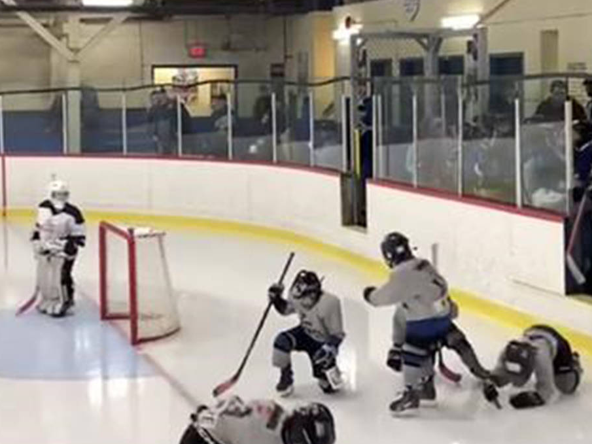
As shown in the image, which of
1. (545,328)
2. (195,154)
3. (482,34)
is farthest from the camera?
(195,154)

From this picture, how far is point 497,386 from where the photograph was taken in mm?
6640

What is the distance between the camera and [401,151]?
10.9m

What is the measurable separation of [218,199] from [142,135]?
162 centimetres

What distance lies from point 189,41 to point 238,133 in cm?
728

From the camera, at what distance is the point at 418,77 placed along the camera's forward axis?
10.9 meters

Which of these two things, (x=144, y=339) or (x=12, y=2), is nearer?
(x=144, y=339)

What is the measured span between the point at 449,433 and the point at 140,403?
5.80ft

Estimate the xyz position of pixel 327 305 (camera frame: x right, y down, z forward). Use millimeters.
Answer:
(173, 462, 6676)

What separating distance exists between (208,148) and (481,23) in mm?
3644

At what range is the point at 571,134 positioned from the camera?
8304 mm

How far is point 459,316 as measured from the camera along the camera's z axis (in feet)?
29.6

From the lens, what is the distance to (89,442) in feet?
19.7

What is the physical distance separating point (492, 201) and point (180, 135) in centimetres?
694

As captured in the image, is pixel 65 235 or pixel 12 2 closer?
pixel 65 235

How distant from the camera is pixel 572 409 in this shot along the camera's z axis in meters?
6.48

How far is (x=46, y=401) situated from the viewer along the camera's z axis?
22.4 feet

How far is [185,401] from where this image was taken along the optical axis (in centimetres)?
679

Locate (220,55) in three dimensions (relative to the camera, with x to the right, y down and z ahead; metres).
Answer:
(-1.36, -2.98, 21.69)

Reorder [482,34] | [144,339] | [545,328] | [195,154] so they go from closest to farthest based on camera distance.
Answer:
[545,328]
[144,339]
[482,34]
[195,154]

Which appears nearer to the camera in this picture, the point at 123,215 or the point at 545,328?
the point at 545,328

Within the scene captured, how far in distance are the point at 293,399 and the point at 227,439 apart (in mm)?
3051

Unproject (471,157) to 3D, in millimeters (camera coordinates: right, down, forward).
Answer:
(1387, -510, 9539)
